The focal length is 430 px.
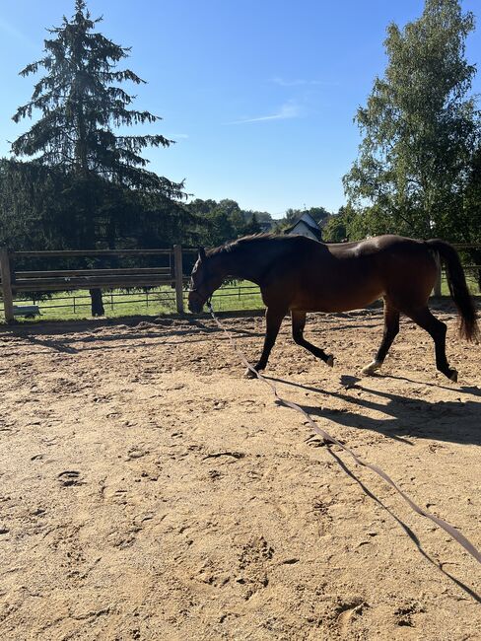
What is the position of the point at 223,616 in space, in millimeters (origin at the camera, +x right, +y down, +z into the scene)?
(-70, 1209, 1743)

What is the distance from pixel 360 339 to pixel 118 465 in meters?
5.13

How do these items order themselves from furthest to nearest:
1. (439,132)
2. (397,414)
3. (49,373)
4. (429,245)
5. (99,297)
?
(439,132) → (99,297) → (49,373) → (429,245) → (397,414)

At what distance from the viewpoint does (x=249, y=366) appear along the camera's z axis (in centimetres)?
504

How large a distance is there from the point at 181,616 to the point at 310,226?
51.7 meters

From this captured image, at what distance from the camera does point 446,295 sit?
527 inches

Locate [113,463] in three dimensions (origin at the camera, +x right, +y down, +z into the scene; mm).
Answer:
(-920, 1041, 3102)

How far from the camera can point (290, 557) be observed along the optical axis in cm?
208

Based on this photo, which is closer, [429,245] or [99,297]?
[429,245]

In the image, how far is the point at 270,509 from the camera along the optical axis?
8.13 feet

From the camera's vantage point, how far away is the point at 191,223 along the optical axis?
16781 mm

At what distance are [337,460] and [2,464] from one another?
96.1 inches

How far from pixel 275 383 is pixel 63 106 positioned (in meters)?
14.2

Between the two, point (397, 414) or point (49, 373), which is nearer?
point (397, 414)

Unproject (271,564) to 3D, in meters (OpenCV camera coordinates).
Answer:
(0.15, 1.16, 2.04)

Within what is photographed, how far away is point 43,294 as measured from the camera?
52.4 feet

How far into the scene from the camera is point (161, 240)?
53.9 feet

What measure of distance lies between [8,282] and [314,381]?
7502 millimetres

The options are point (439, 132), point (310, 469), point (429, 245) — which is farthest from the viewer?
point (439, 132)

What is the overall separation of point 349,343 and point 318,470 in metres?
4.29

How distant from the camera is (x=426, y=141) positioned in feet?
67.5

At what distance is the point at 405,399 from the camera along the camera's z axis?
434 cm

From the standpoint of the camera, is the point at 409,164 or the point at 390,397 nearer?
the point at 390,397
